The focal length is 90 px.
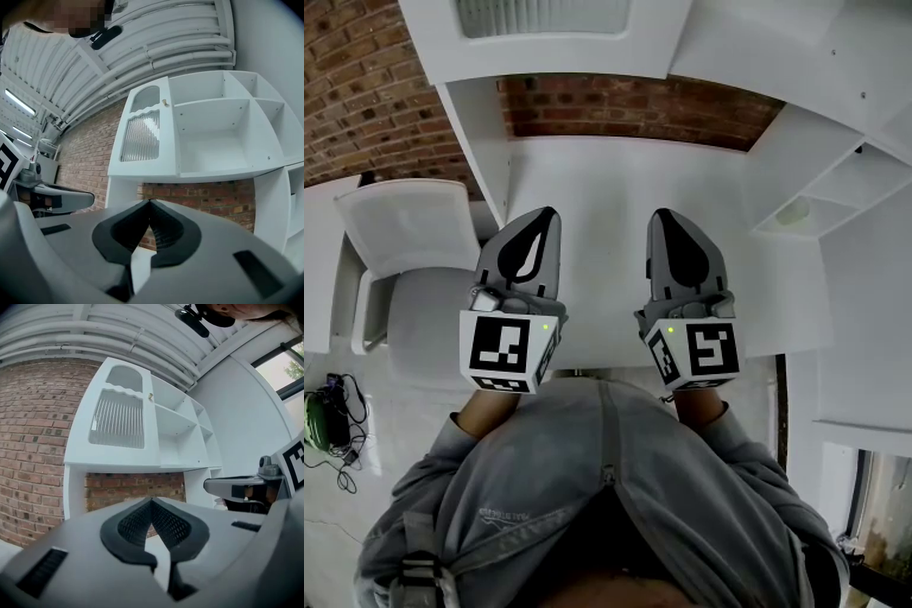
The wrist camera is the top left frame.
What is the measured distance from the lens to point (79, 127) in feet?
5.563

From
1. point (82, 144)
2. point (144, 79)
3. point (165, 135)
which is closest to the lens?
point (165, 135)

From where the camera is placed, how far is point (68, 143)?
1.647 metres

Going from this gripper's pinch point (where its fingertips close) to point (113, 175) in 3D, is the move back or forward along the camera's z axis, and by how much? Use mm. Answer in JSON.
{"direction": "forward", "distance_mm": 252}

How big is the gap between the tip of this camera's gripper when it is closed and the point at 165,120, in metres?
0.325

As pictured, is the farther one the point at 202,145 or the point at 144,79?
the point at 144,79

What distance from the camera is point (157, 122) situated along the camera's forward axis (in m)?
0.389

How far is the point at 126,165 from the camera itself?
0.350m

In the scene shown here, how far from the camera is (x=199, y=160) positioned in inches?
19.30

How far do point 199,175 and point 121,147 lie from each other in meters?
0.338

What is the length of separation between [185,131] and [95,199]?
0.993 metres

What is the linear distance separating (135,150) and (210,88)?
0.716 metres

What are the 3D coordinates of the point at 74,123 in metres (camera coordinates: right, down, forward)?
(-2.162, -0.817, 1.992)

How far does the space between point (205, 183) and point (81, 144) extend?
175.7cm

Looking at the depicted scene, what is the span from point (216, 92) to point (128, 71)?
1431 mm

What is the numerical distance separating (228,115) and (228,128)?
0.401ft

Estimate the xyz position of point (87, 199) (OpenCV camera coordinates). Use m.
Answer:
(-0.119, 0.086, 0.131)

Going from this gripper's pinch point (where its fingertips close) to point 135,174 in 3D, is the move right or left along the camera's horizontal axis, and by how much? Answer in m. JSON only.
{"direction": "left", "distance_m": 0.052}

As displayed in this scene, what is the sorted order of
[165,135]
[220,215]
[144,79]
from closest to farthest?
1. [165,135]
2. [220,215]
3. [144,79]

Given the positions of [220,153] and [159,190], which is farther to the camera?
[159,190]

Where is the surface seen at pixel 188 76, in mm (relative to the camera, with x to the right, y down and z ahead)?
(251, -522, 488)

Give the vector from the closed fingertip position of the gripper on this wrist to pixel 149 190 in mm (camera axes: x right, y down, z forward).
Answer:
(-11, 212, 491)

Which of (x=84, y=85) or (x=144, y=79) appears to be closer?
(x=144, y=79)

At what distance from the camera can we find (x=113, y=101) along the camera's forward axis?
140.3 centimetres

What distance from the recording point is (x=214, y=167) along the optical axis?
17.44 inches

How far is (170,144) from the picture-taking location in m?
0.309

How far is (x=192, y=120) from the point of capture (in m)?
0.463
